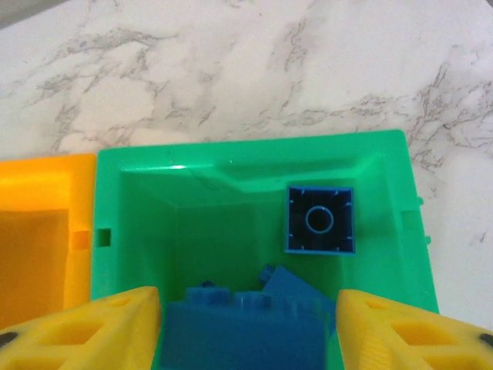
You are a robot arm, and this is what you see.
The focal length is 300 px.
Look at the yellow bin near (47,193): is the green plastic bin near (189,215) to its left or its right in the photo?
Right
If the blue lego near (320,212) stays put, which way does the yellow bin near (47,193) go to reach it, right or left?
Right
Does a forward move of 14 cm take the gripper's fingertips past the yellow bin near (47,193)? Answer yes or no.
Yes
